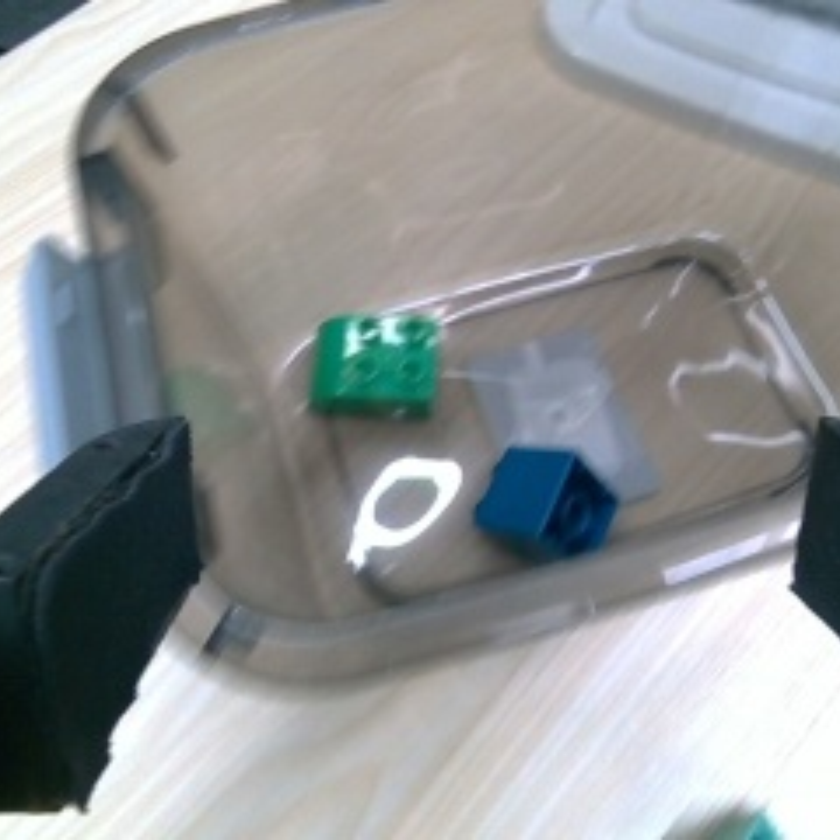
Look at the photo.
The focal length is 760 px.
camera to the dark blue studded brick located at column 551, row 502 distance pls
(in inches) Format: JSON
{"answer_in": 9.4}

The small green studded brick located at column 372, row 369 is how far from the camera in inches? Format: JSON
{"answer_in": 10.7}

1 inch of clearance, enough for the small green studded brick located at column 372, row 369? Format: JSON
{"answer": false}

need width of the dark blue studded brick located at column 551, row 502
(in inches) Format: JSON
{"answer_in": 1.7}

